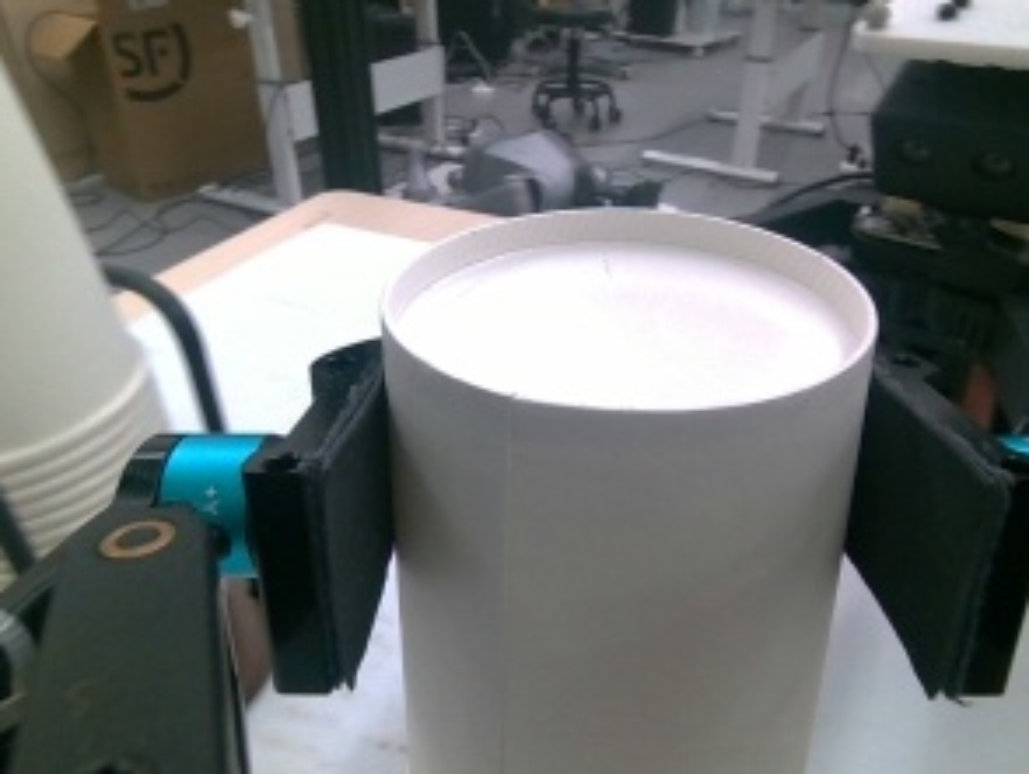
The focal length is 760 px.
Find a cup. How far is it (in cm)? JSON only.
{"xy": [628, 530], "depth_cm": 7.0}
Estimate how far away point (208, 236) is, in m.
2.16
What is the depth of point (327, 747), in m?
0.24
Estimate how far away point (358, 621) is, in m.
0.08
